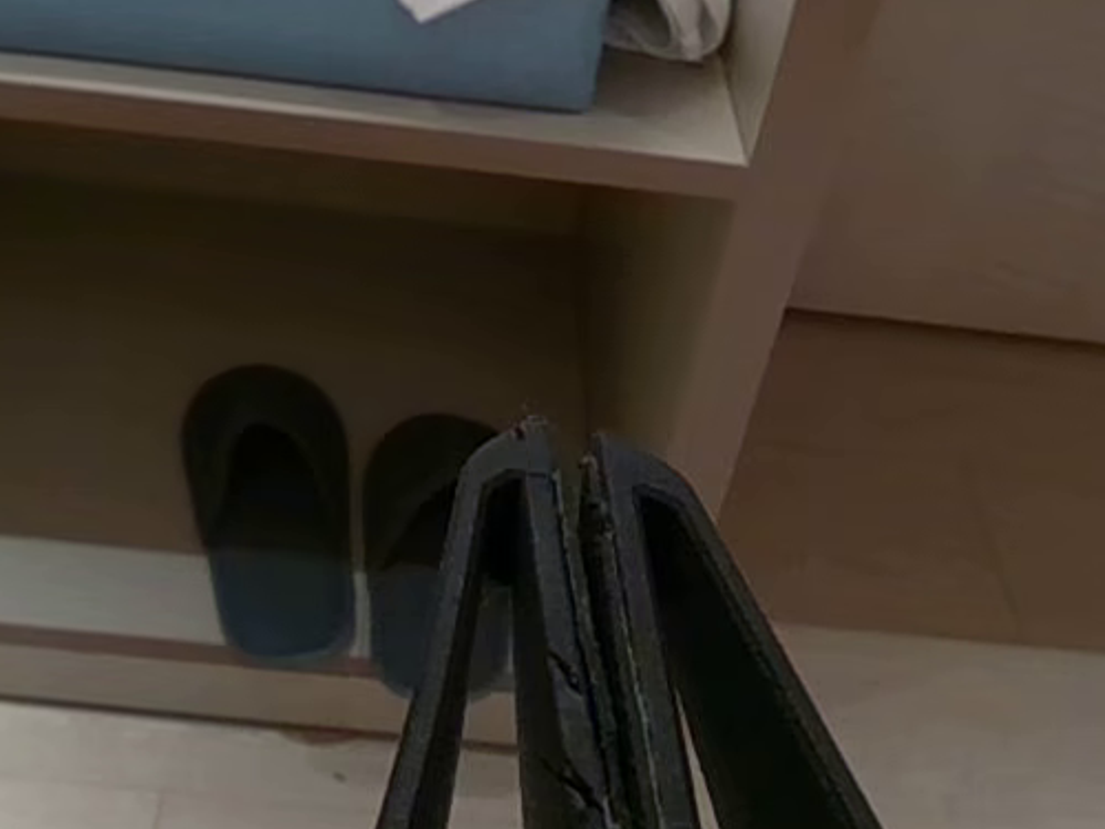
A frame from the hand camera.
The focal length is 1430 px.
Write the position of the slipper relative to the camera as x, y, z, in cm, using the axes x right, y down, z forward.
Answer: -12.4, -5.7, 92.2
